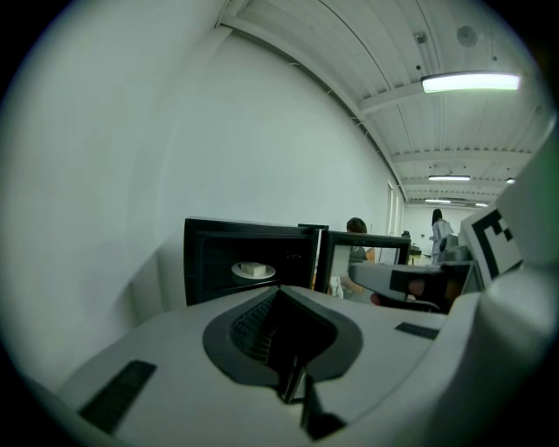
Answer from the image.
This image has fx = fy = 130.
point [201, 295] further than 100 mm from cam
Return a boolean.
true
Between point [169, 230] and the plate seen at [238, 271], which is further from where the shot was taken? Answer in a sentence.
Point [169, 230] sits farther back.
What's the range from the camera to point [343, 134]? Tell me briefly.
About 1382 mm.
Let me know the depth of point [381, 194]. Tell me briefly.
Approximately 2249 mm.
